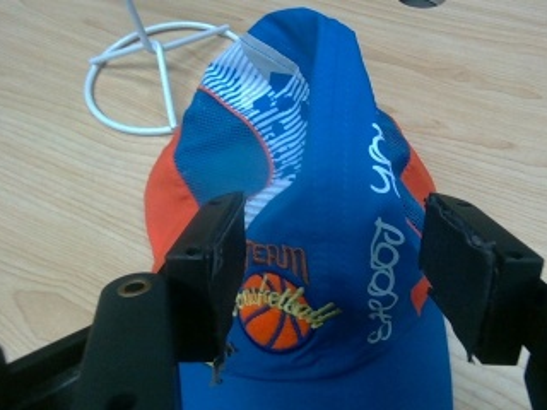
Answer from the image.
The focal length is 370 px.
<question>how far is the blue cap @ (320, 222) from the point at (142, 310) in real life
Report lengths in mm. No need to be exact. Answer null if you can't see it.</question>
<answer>roughly 77 millimetres</answer>
